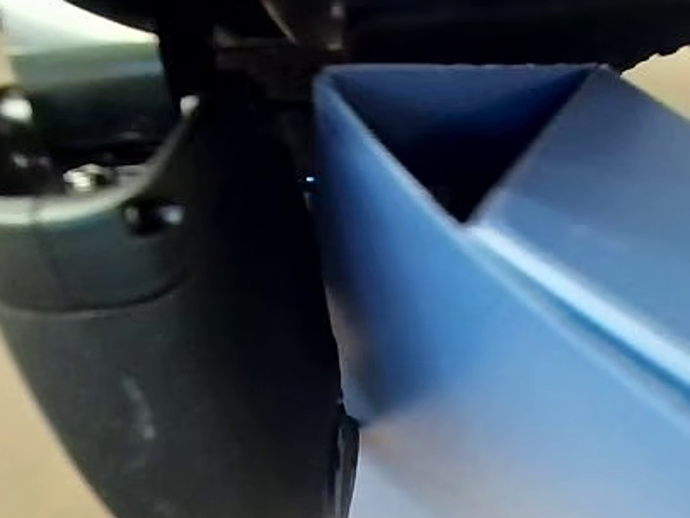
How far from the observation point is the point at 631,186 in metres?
0.057

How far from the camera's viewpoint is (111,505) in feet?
0.236

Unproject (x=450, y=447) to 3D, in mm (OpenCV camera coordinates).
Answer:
(17, 30, 82)

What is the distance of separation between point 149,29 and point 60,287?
28 mm

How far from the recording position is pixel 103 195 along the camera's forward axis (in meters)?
0.049

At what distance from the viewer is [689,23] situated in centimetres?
5.3

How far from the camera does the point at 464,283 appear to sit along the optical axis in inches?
2.15

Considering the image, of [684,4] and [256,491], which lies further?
[256,491]

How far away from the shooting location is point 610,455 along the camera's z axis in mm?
62

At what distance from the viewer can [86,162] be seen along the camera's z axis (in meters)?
0.059

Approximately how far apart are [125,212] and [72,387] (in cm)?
2.4

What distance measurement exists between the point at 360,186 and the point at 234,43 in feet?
0.069

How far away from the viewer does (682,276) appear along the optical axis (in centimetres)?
5.3

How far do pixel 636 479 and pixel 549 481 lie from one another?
13 mm

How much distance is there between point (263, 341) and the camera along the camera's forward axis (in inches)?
2.56

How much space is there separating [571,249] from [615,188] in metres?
0.011

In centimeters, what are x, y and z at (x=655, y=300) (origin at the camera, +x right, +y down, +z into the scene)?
(3.4, 0.5, 5.2)

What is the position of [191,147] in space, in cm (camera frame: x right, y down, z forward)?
(-1.4, -1.1, 5.2)
